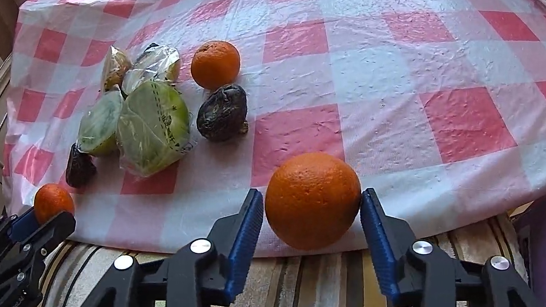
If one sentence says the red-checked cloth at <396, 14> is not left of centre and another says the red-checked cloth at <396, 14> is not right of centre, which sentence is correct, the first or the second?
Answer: the first
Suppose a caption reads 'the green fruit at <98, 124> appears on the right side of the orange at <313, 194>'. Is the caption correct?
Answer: no
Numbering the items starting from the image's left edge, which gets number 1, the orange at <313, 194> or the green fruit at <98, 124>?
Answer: the green fruit
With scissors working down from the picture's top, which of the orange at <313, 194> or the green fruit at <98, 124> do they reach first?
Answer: the green fruit
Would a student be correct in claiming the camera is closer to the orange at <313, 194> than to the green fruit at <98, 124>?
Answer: yes
